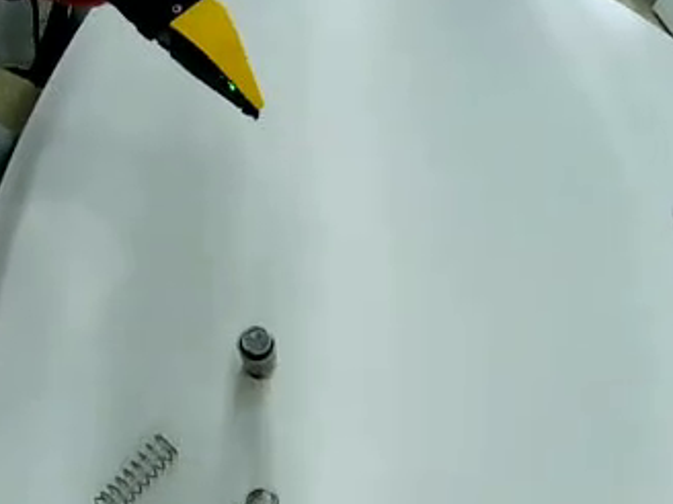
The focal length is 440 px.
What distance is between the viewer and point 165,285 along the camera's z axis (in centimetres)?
22.7

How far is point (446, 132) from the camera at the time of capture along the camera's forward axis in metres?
0.304

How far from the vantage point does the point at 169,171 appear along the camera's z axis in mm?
259

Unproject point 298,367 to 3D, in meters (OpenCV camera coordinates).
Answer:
(-0.019, 0.060, 0.219)

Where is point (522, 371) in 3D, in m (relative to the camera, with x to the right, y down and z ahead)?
(0.114, 0.066, 0.238)

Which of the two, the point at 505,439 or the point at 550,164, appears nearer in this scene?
the point at 505,439

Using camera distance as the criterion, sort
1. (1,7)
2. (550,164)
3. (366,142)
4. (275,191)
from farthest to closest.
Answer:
(1,7)
(550,164)
(366,142)
(275,191)

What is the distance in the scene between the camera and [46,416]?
0.185m

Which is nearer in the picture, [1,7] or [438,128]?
[438,128]

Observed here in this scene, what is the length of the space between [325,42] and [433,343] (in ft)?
0.819

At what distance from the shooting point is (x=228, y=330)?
22.2 centimetres

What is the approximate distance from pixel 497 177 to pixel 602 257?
3.94 inches

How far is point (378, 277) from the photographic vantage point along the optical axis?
248 mm

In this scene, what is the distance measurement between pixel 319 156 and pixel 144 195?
0.113 metres

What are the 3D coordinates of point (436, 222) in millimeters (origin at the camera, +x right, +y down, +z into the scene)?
(63, -20, 269)

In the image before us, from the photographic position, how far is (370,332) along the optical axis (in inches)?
9.18

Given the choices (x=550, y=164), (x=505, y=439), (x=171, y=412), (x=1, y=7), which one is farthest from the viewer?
(x=1, y=7)

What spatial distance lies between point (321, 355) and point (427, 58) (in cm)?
26.5

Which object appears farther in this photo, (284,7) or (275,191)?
(284,7)

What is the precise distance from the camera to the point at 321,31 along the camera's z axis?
0.336 meters

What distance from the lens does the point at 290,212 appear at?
0.257 meters

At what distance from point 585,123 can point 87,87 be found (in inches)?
16.74

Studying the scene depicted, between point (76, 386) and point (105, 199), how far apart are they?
119mm
